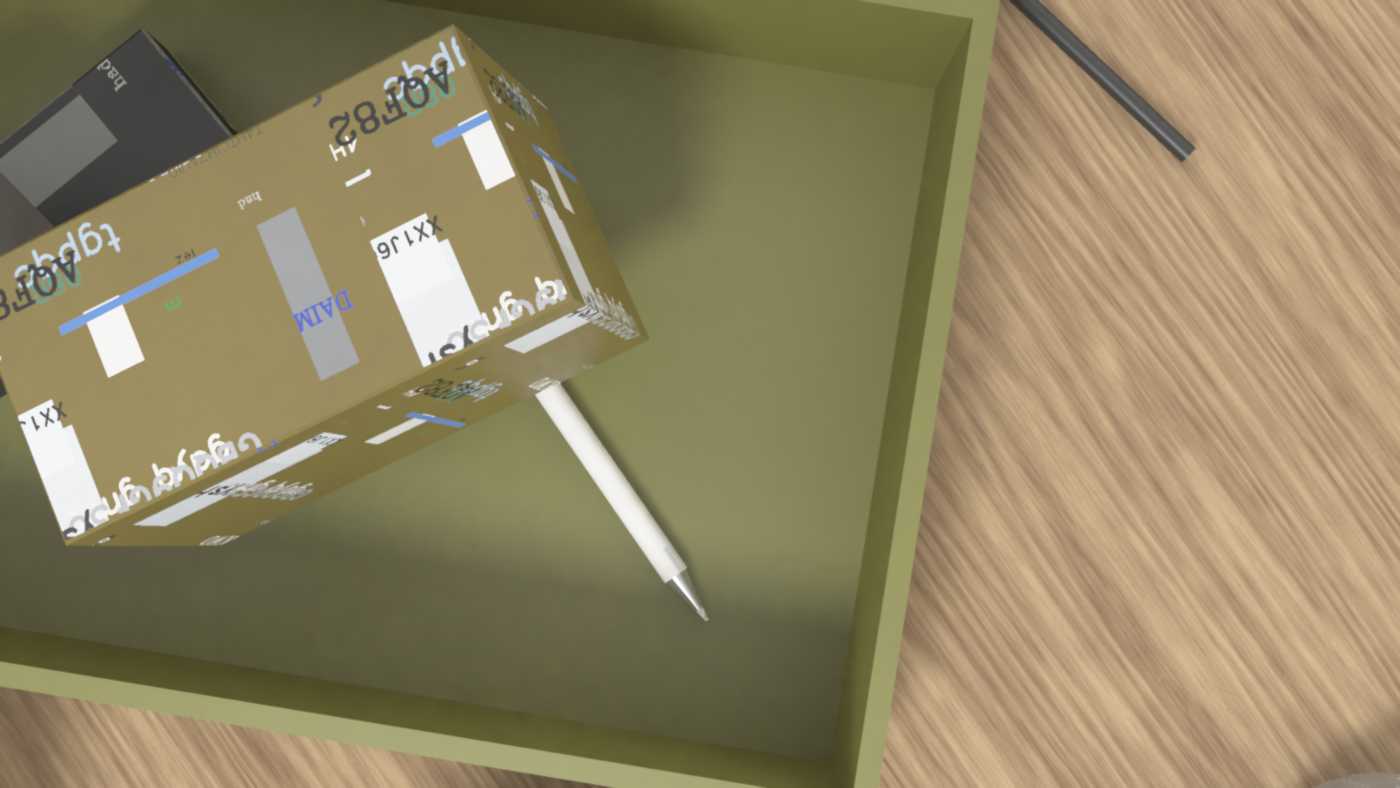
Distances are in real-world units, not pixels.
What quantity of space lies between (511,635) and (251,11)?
0.189m

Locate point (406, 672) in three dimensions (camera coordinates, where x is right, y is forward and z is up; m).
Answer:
(-0.080, 0.507, -0.076)

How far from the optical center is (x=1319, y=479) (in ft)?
1.686

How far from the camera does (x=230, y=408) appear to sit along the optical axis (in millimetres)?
397

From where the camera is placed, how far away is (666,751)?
1.547 ft

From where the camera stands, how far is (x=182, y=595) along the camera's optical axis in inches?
20.02

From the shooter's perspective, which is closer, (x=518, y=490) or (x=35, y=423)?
(x=35, y=423)

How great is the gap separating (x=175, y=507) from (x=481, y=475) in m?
0.114

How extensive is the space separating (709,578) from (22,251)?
0.200 metres

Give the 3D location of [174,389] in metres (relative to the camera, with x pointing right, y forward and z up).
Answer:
(-0.113, 0.400, 0.001)

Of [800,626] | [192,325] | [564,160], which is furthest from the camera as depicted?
[800,626]

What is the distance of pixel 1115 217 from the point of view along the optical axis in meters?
0.519

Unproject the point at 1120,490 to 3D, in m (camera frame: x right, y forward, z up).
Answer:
(0.116, 0.514, -0.027)

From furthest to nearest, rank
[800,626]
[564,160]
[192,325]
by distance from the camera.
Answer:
[800,626] > [564,160] > [192,325]

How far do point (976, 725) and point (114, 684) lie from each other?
22.7cm

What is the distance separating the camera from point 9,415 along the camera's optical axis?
1.680 ft

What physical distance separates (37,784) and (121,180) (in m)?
0.167

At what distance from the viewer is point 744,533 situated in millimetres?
510

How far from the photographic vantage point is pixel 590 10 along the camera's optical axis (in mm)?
496

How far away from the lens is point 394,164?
39.5 centimetres

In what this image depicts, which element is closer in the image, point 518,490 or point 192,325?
point 192,325

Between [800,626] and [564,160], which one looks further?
[800,626]

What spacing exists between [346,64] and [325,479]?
0.131 metres
